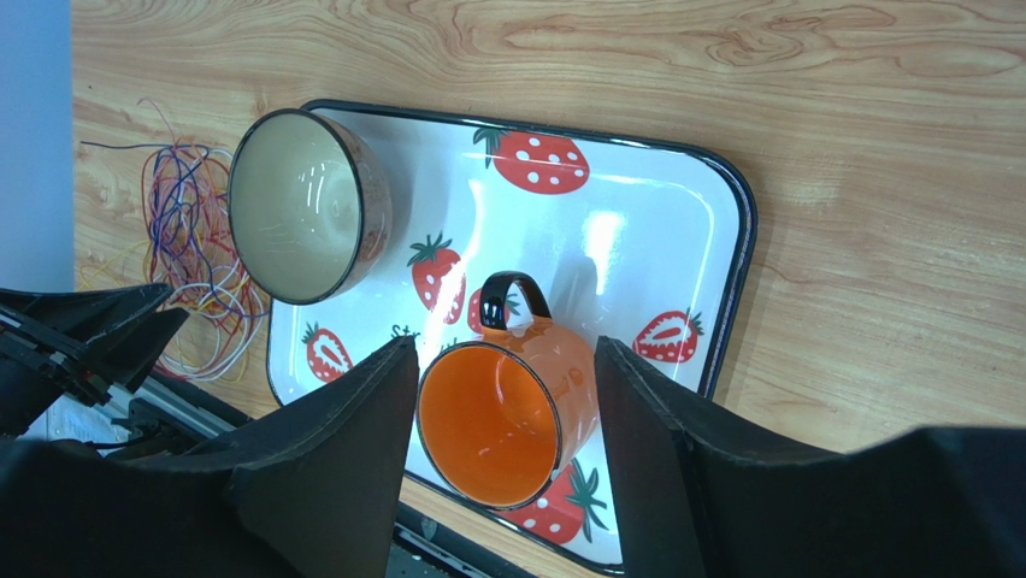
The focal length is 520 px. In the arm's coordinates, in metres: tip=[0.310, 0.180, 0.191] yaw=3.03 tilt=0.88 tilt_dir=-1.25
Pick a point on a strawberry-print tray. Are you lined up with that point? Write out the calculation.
Strawberry-print tray: at (607, 213)
Where the gripper would land, going straight down: (646, 286)
Gap right in the picture ≈ -0.024 m
Gap up in the picture ≈ 0.044 m
Picture right, in the arm's axes = (cos(yaw), sin(yaw)) = (cos(3.03), sin(3.03)) = (-0.994, 0.111)
Picture up, in the arm's axes = (-sin(yaw), cos(yaw)) = (-0.111, -0.994)
Move = gap right × picture right + gap up × picture up = -0.024 × (-0.994, 0.111) + 0.044 × (-0.111, -0.994) = (0.019, -0.046) m
Goal = tip + move = (0.310, 0.180) + (0.019, -0.046) = (0.329, 0.134) m
Distance to move = √(0.019² + (-0.046)²) = 0.050 m
Lined up (within 0.02 m)? 0.050 ≥ 0.02, so no
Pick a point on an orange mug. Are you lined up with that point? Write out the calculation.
Orange mug: at (507, 403)
Where the gripper would land, going straight down: (646, 286)
Gap right in the picture ≈ -0.089 m
Gap up in the picture ≈ -0.081 m
Picture right, in the arm's axes = (cos(yaw), sin(yaw)) = (cos(3.03), sin(3.03)) = (-0.994, 0.111)
Picture up, in the arm's axes = (-sin(yaw), cos(yaw)) = (-0.111, -0.994)
Move = gap right × picture right + gap up × picture up = -0.089 × (-0.994, 0.111) + (-0.081) × (-0.111, -0.994) = (0.097, 0.071) m
Goal = tip + move = (0.310, 0.180) + (0.097, 0.071) = (0.407, 0.251) m
Distance to move = √(0.097² + 0.071²) = 0.120 m
Lined up (within 0.02 m)? 0.120 ≥ 0.02, so no
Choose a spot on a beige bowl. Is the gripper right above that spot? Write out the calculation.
Beige bowl: at (307, 186)
Where the gripper would land, going straight down: (646, 286)
Gap right in the picture ≈ -0.247 m
Gap up in the picture ≈ 0.069 m
Picture right, in the arm's axes = (cos(yaw), sin(yaw)) = (cos(3.03), sin(3.03)) = (-0.994, 0.111)
Picture up, in the arm's axes = (-sin(yaw), cos(yaw)) = (-0.111, -0.994)
Move = gap right × picture right + gap up × picture up = -0.247 × (-0.994, 0.111) + 0.069 × (-0.111, -0.994) = (0.238, -0.096) m
Goal = tip + move = (0.310, 0.180) + (0.238, -0.096) = (0.548, 0.084) m
Distance to move = √(0.238² + (-0.096)²) = 0.257 m
Lined up (within 0.02 m)? 0.257 ≥ 0.02, so no
